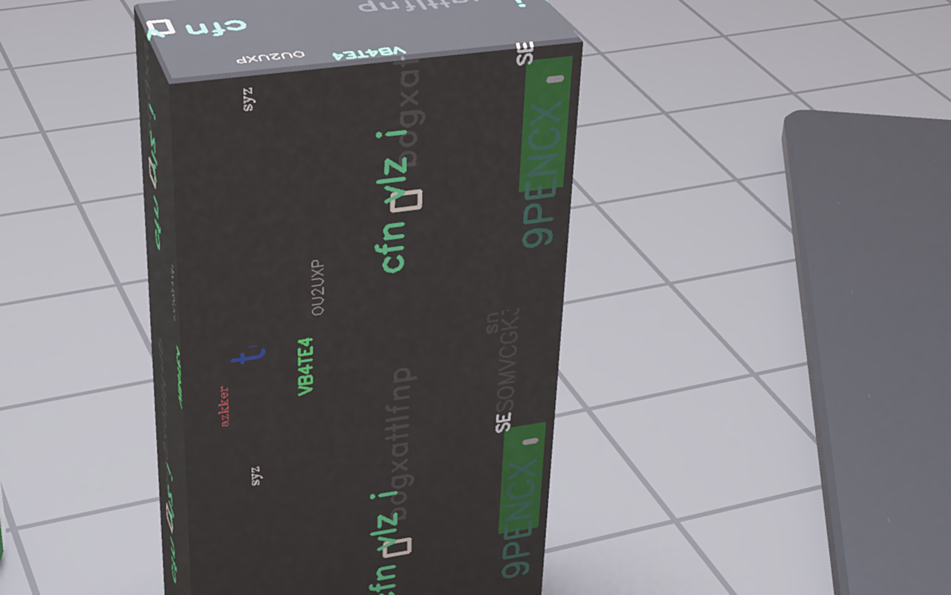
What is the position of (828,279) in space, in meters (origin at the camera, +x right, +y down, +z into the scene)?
(0.118, -0.006, 0.670)

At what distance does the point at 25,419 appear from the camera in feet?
1.980

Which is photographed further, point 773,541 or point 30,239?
point 30,239

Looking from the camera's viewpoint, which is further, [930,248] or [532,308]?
[930,248]

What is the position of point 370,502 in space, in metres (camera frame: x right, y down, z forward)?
(-0.025, 0.049, 0.482)

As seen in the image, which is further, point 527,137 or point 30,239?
point 30,239

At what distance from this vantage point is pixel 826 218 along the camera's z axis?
706 mm

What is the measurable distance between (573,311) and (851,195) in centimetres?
12.3

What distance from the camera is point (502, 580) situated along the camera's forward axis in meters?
0.509

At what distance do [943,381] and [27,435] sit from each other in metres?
0.280

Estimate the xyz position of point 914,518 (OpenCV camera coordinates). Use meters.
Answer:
(0.123, 0.062, 0.560)

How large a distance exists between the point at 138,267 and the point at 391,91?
0.276 meters

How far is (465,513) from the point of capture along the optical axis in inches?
19.42

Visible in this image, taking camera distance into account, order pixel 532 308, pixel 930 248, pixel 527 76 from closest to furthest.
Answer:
pixel 527 76 < pixel 532 308 < pixel 930 248

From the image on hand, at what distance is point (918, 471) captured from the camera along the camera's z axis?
0.579m

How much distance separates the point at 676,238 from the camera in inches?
28.10

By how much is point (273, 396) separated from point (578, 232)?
0.902ft

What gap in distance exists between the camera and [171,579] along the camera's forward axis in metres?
0.511

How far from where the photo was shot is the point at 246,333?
44.5 centimetres

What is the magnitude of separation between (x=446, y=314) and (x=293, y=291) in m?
0.038

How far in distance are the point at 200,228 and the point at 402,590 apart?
0.395ft

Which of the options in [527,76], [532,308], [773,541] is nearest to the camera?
[527,76]

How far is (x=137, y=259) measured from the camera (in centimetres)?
68.6
